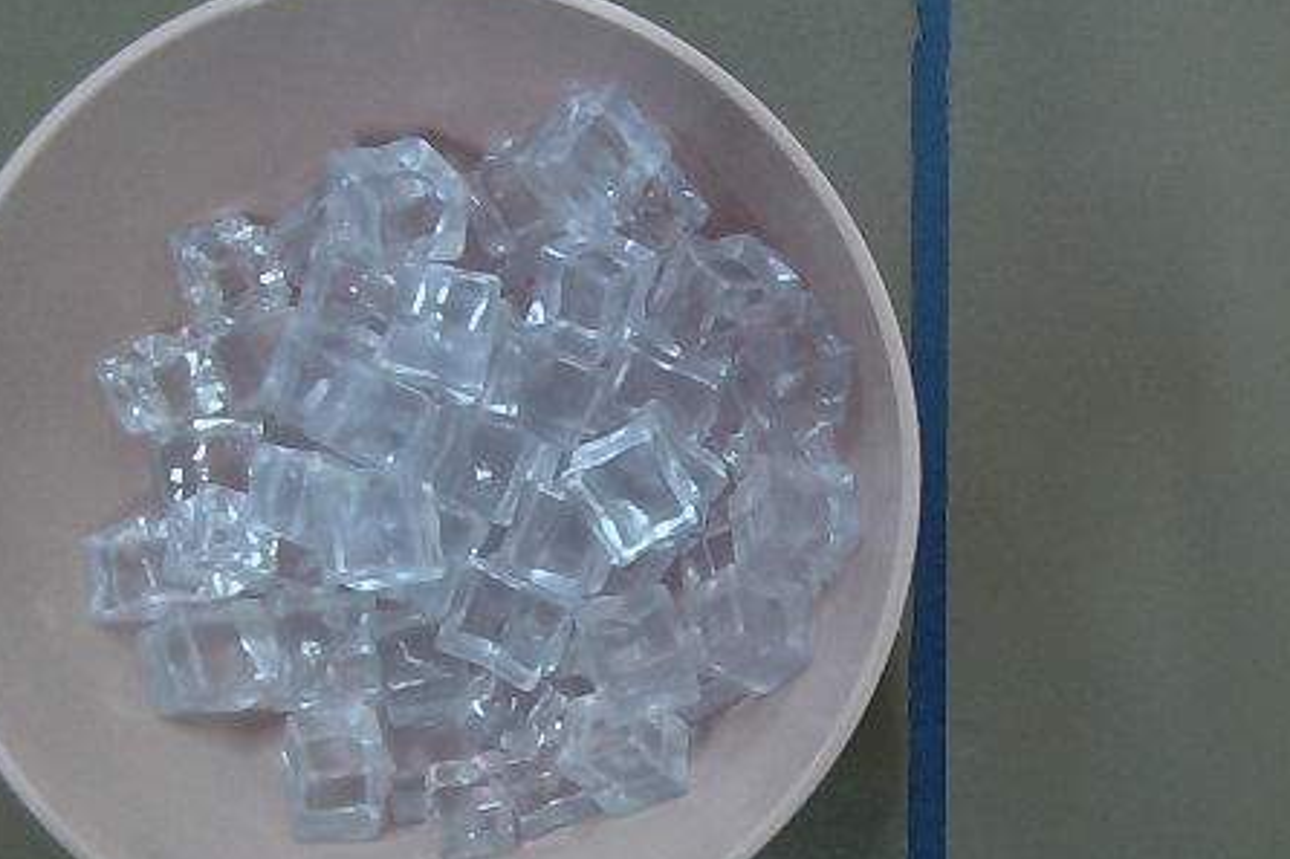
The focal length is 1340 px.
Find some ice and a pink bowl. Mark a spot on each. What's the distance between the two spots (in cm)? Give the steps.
Ice: pixel (339, 770), depth: about 31.4 cm
Pink bowl: pixel (218, 117), depth: about 28.4 cm
Difference in the image plane: about 14.5 cm
Depth difference = 31.4 - 28.4 = 3.0 cm
Distance = sqrt(difference in the image plane^2 + depth difference^2) = sqrt(14.5^2 + 3.0^2) = 14.8 cm
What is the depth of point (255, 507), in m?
0.30
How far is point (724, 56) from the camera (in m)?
0.35
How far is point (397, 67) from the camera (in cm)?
28.7
